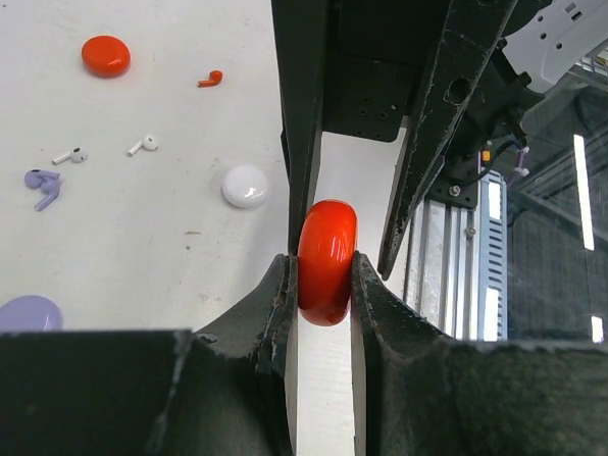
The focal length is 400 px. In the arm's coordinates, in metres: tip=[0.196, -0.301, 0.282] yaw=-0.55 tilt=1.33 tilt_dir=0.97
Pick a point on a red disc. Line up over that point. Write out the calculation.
Red disc: pixel (327, 241)
Going straight down, the gripper lands at: (327, 263)
Gap right in the image ≈ -0.003 m
Gap up in the image ≈ 0.003 m
Image right, in the arm's axes = (cos(yaw), sin(yaw)) = (cos(-0.55), sin(-0.55)) = (0.853, -0.523)
Image up, in the arm's axes = (-sin(yaw), cos(yaw)) = (0.523, 0.853)
Move = gap right · image right + gap up · image up = -0.003 · (0.853, -0.523) + 0.003 · (0.523, 0.853) = (-0.001, 0.004) m
Goal = tip + move = (0.196, -0.301) + (-0.001, 0.004) = (0.195, -0.297) m
Length of the move = √((-0.001)² + 0.004²) = 0.004 m
Lined up already (within 0.02 m)? 0.004 < 0.02, so yes
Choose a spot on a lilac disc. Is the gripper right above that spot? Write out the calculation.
Lilac disc: pixel (26, 313)
Going straight down, the gripper lands at: (327, 263)
Gap right in the image ≈ -0.200 m
Gap up in the image ≈ 0.016 m (measured parallel to the ground, though from here the point appears below the landing spot)
Image right, in the arm's axes = (cos(yaw), sin(yaw)) = (cos(-0.55), sin(-0.55)) = (0.853, -0.523)
Image up, in the arm's axes = (-sin(yaw), cos(yaw)) = (0.523, 0.853)
Move = gap right · image right + gap up · image up = -0.200 · (0.853, -0.523) + 0.016 · (0.523, 0.853) = (-0.162, 0.118) m
Goal = tip + move = (0.196, -0.301) + (-0.162, 0.118) = (0.034, -0.183) m
Length of the move = √((-0.162)² + 0.118²) = 0.200 m
Lined up (within 0.02 m)? 0.200 ≥ 0.02, so no
